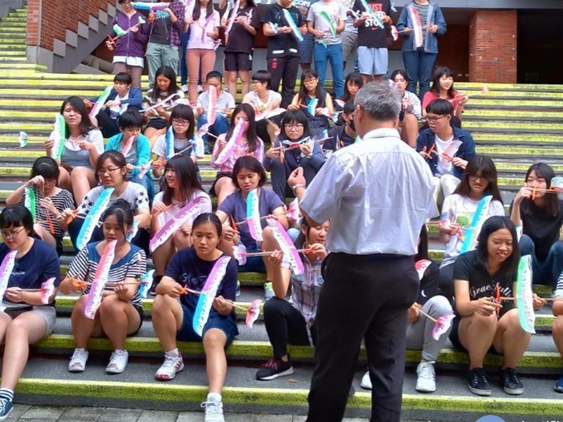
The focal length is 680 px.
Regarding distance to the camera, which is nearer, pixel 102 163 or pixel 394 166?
pixel 394 166

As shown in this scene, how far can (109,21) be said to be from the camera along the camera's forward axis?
49.9ft

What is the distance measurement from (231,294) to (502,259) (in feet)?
5.58

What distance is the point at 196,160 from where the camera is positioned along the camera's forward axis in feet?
20.6

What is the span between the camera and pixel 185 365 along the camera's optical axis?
14.6 feet

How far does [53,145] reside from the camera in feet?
19.4

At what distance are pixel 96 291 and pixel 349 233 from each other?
184cm

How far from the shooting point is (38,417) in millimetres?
3967

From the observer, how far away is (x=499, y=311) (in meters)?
4.22

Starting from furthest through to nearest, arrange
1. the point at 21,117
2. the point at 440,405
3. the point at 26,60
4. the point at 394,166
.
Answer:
the point at 26,60 > the point at 21,117 > the point at 440,405 > the point at 394,166

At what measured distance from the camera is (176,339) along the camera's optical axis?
4487 millimetres

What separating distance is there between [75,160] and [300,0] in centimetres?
433

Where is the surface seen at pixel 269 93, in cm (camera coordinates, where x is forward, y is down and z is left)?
(760, -132, 13)

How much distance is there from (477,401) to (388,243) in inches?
60.1

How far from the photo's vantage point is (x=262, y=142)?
21.4ft

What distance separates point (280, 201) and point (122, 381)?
178 cm

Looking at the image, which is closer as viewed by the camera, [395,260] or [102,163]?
[395,260]

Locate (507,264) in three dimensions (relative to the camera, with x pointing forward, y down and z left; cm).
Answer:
(416, 33, -140)

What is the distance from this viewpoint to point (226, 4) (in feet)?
30.1

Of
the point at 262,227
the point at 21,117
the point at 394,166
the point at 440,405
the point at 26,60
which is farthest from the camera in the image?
the point at 26,60

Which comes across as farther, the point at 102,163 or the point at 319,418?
the point at 102,163

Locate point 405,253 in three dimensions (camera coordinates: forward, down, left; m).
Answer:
(3.06, 0.19, -0.56)

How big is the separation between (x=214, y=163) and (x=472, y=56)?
37.8 ft
